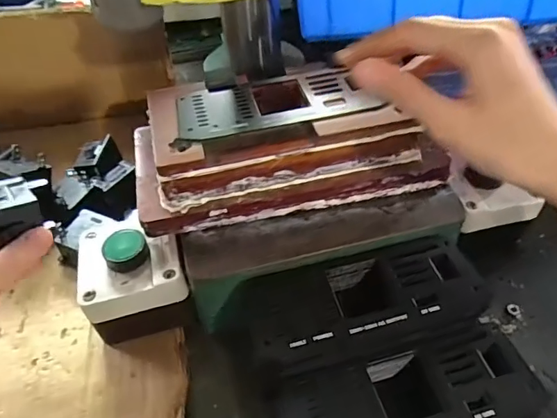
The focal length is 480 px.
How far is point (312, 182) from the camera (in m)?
0.301
